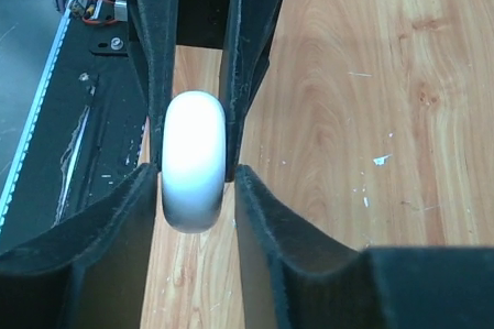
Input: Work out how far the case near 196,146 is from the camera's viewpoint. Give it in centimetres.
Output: approximately 13.3 centimetres
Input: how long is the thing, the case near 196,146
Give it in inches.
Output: approximately 1.8 inches
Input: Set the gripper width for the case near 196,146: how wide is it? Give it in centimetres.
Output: approximately 2.0 centimetres
